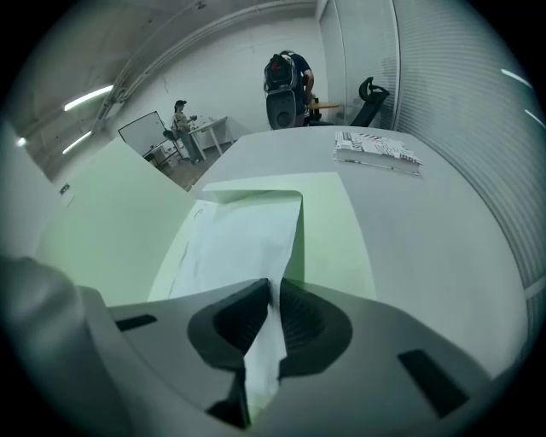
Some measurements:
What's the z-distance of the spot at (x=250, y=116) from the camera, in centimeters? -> Roughly 257.0 centimeters.
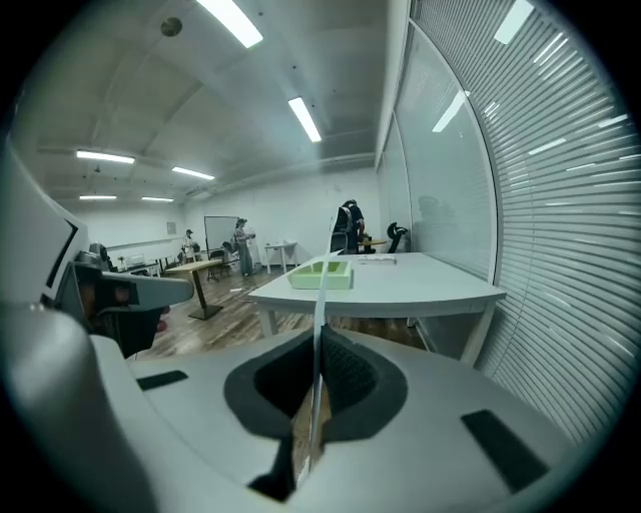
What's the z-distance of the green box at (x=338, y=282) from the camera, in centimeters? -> Roughly 58.9 centimeters.
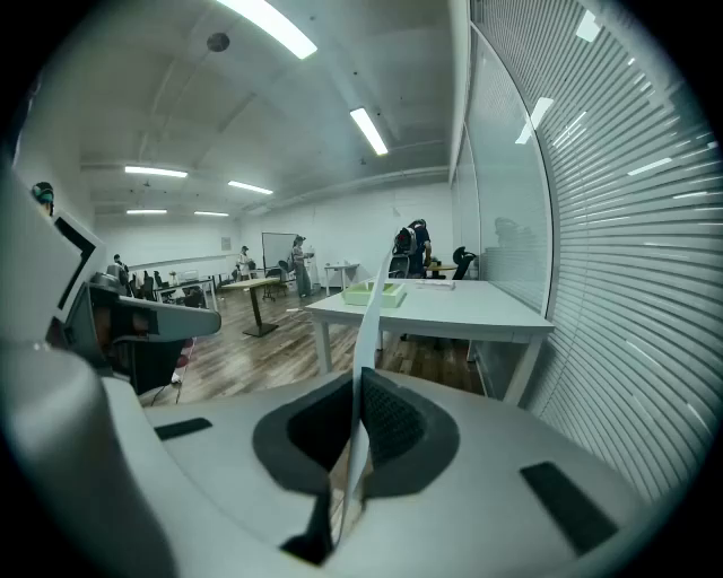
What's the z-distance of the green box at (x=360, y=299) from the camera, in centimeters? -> Roughly 76.9 centimeters.
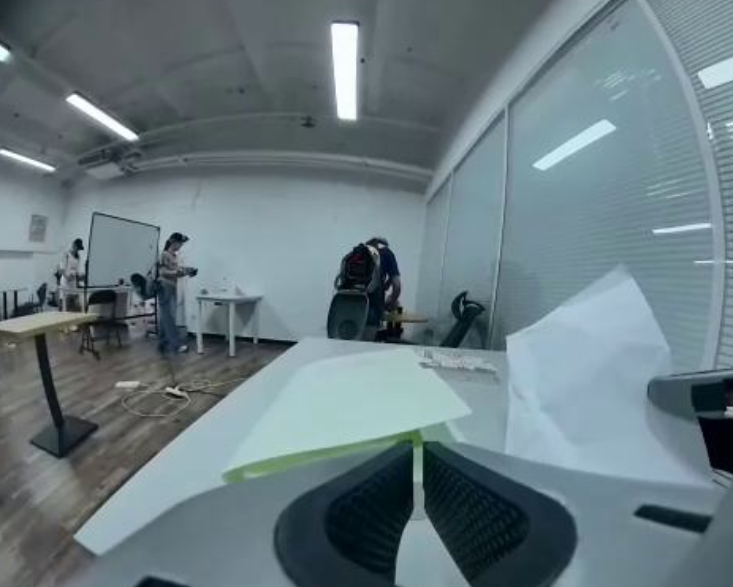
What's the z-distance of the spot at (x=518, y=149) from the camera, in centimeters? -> Roughly 115.2 centimeters.
